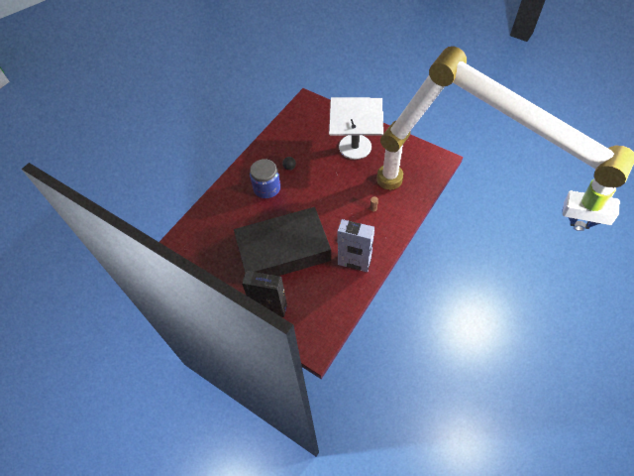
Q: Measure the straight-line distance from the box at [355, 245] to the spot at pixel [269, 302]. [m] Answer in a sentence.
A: The distance of the box at [355, 245] from the spot at pixel [269, 302] is about 0.27m.
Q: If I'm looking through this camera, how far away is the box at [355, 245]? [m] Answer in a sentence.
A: The distance between the camera and the box at [355, 245] comes out to 1.31m.
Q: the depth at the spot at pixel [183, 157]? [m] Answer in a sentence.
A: The distance from the camera to the spot at pixel [183, 157] is 2.65m.
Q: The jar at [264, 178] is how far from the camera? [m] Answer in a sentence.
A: Looking through the camera, the jar at [264, 178] is about 1.48m away.
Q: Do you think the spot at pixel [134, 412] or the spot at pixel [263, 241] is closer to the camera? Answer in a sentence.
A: Between the spot at pixel [134, 412] and the spot at pixel [263, 241], the one closer to the camera is the spot at pixel [263, 241].
